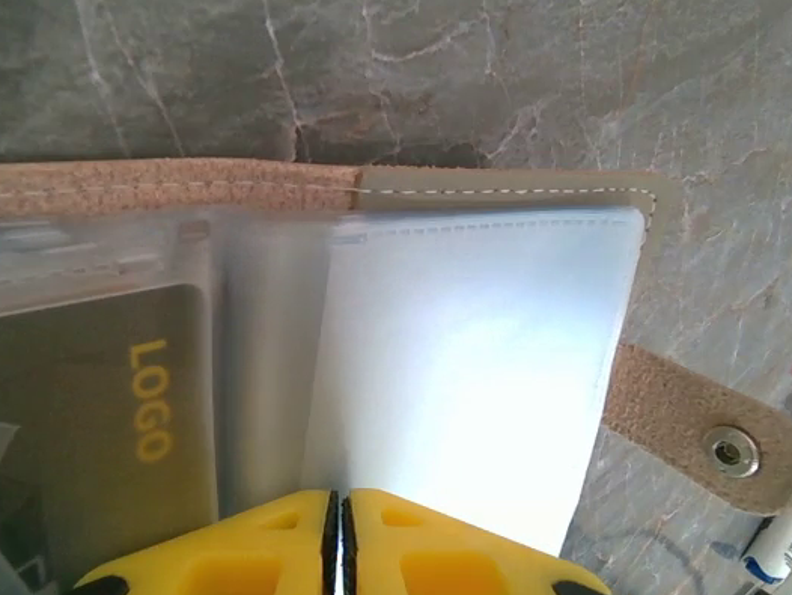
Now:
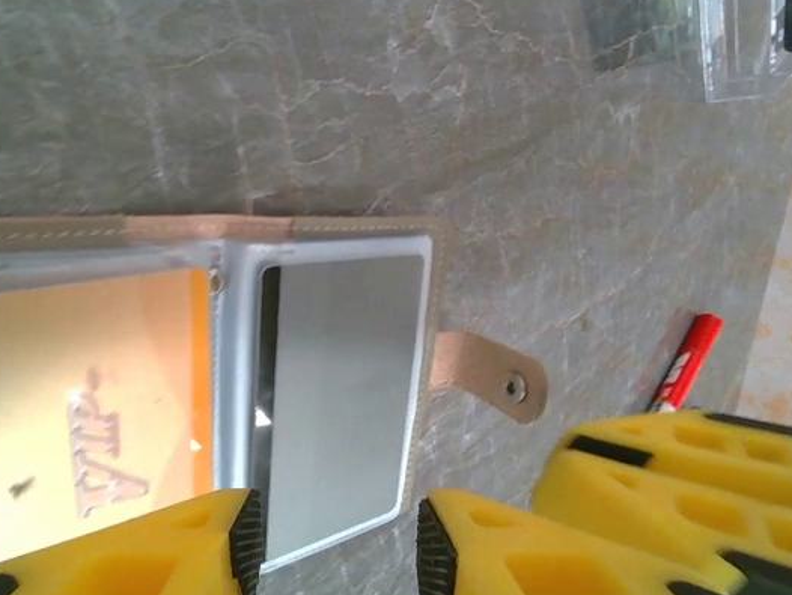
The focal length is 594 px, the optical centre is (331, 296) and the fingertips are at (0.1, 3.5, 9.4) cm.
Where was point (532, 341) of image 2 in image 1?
[701, 330]
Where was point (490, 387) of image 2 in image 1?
[669, 438]
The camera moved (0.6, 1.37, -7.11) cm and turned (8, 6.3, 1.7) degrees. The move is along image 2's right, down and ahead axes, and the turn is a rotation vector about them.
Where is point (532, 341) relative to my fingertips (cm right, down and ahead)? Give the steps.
Match in image 1: (701, 330)
Lens distortion: small
With the camera's turn undone = (701, 330) rotated by (-8, -6.3, -1.7) degrees = (623, 400)
Shift in x = 623 − 532 = 91 px
Pixels from centre = 623 − 331 = 292 px
Depth = (focal length × move right − pixels from centre × move ahead) ÷ shift = (594 × 0.6 − 292 × (-7.11)) ÷ 91 = (356.4 − (-2076.12)) ÷ 91 = 2432.52 ÷ 91 = 26.7 cm
Right of the camera = (x − centre x) × depth ÷ focal length = (532 − 331) × 26.7 ÷ 594 = 9.0 cm
Down from the camera = (y − centre y) × depth ÷ focal length = (341 − 296) × 26.7 ÷ 594 = 2.0 cm
Offset = (right, down, depth) − fingertips = (9.0, 2.0, 26.7) − (0.1, 3.5, 9.4) = (8.9, -1.5, 17.3) cm
Between the fingers? no
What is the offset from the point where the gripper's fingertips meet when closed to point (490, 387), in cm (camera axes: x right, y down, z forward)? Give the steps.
Match in image 1: (669, 438)
Lens distortion: small
With the camera's turn undone = (669, 438) rotated by (-8, -6.3, -1.7) degrees = (604, 509)
Shift in y = 509 − 387 = 122 px
Pixels from centre = 509 − 296 = 213 px
Depth = (focal length × move down − pixels from centre × move ahead) ÷ shift = (594 × 1.37 − 213 × (-7.11)) ÷ 122 = (813.78 − (-1514.43)) ÷ 122 = 2328.21 ÷ 122 = 19.1 cm
Right of the camera = (x − centre x) × depth ÷ focal length = (490 − 331) × 19.1 ÷ 594 = 5.1 cm
Down from the camera = (y − centre y) × depth ÷ focal length = (387 − 296) × 19.1 ÷ 594 = 2.9 cm
Offset = (right, down, depth) − fingertips = (5.1, 2.9, 19.1) − (0.1, 3.5, 9.4) = (5.0, -0.6, 9.7) cm
Between the fingers? no
